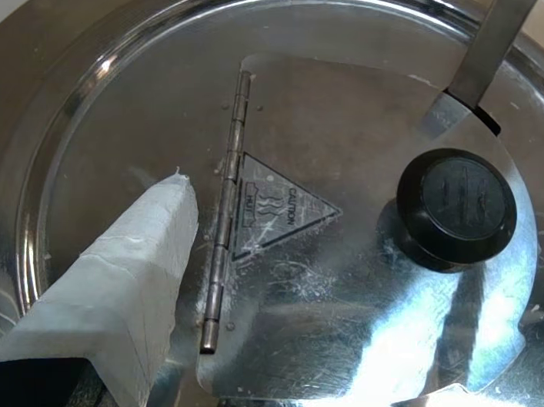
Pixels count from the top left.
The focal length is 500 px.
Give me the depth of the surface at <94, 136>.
0.188 meters
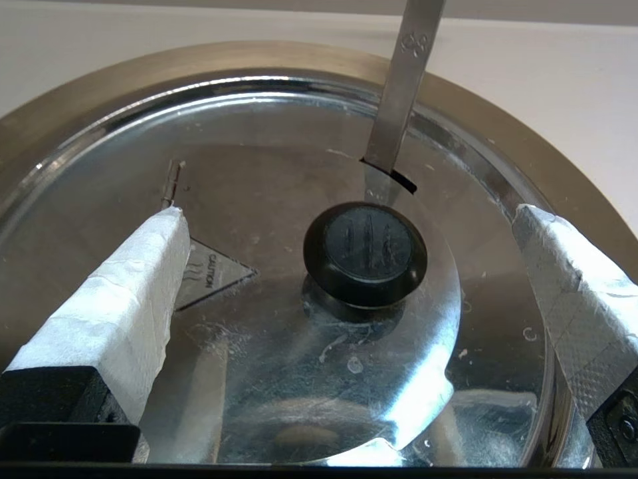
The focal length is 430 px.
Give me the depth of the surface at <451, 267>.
0.173 meters
